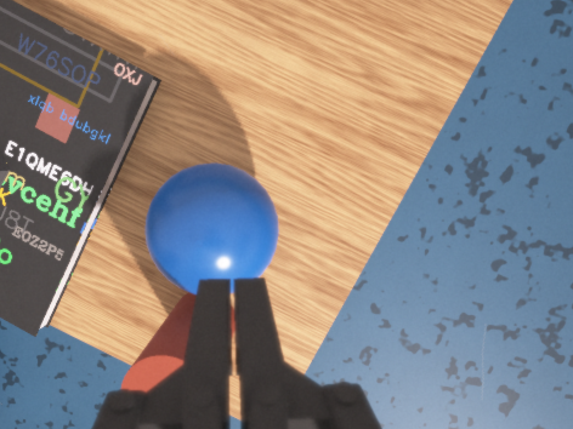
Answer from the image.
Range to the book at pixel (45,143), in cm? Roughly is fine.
About 23 centimeters
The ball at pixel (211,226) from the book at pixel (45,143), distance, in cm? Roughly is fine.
About 12 centimeters
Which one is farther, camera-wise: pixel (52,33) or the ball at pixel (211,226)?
Pixel (52,33)
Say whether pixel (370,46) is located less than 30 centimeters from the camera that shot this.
Yes
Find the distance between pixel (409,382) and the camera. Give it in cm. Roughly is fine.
About 26 centimeters
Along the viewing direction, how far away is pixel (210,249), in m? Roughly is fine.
About 0.18 meters
